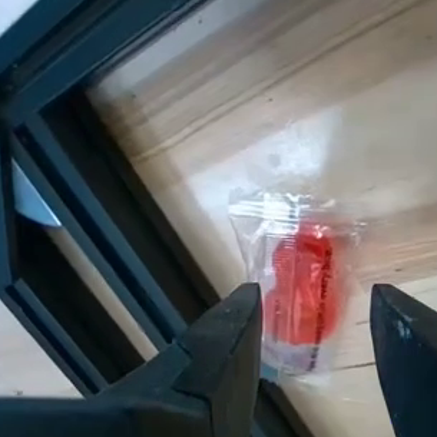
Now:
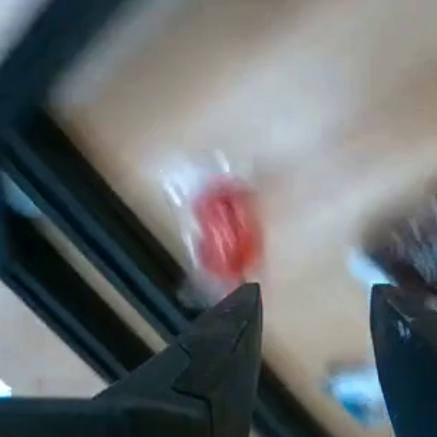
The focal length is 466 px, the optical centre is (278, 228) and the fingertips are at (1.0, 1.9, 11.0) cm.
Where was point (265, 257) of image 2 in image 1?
[351, 330]
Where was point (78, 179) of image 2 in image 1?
[110, 184]
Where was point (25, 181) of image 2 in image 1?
[42, 178]
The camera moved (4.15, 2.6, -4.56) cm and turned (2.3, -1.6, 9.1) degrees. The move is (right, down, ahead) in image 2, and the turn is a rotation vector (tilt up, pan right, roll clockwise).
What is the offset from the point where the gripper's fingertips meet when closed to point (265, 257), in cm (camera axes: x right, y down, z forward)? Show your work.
In image 1: (351, 330)
Lens distortion: small
With the camera's turn undone = (351, 330) rotated by (-2.3, 1.6, -9.1) degrees = (382, 336)
Shift in x = 382 - 265 = 117 px
Pixels from centre = 382 - 278 = 104 px
Depth = (focal length * move right - pixels from centre * move ahead) / shift = (466 * 4.15 - 104 * (-4.56)) / 117 = (1933.9 - (-474.24)) / 117 = 2408.14 / 117 = 20.6 cm
Right of the camera = (x - centre x) * depth / focal length = (265 - 278) * 20.6 / 466 = -0.6 cm
Down from the camera = (y - centre y) * depth / focal length = (257 - 228) * 20.6 / 466 = 1.3 cm
Offset = (right, down, depth) - fingertips = (-0.6, 1.3, 20.6) - (1.0, 1.9, 11.0) = (-1.6, -0.6, 9.6) cm
Would the fingertips close on that exact spot? no
